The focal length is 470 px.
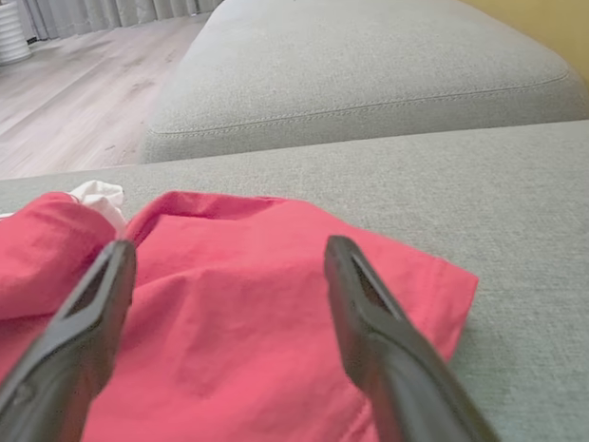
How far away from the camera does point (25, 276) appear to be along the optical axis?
0.16 metres

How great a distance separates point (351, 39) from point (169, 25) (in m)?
2.87

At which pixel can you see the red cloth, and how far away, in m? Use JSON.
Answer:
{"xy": [223, 368], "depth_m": 0.156}

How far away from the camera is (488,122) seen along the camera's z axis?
21.65 inches

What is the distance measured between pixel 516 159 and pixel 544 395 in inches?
7.46

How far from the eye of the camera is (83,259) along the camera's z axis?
0.588 feet

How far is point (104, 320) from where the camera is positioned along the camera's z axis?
81mm

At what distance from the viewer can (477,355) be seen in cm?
18.6

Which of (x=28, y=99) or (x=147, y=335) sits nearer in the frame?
(x=147, y=335)

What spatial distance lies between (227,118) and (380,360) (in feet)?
1.68

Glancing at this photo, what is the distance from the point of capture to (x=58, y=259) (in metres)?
0.17

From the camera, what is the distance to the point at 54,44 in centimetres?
322.9

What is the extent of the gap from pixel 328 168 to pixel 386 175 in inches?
1.63

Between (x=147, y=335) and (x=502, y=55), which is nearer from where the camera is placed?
(x=147, y=335)

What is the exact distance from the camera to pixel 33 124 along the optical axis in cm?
171.0

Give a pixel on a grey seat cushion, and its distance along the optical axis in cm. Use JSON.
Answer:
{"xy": [357, 54], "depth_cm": 61.7}

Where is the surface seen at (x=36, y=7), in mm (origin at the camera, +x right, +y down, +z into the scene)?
(-2004, -1679, 3369)

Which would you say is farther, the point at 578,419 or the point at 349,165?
the point at 349,165

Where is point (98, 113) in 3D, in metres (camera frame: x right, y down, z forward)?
(-0.761, -0.420, 1.729)
